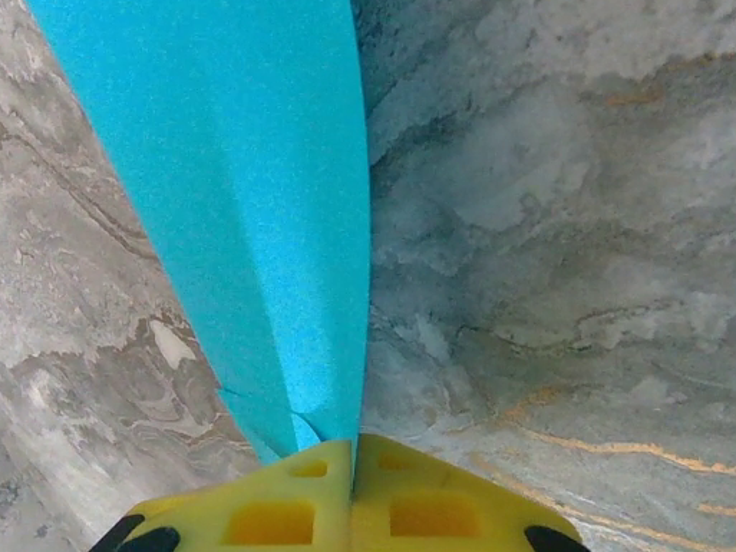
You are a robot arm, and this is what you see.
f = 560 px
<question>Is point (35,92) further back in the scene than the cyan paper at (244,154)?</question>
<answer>yes</answer>
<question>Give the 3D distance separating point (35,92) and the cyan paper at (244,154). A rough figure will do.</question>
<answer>0.09 meters</answer>
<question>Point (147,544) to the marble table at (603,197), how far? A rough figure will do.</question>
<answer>0.07 meters</answer>
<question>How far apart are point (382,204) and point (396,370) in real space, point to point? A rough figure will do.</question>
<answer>0.04 meters</answer>
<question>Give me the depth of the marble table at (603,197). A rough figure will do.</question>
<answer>0.07 meters</answer>
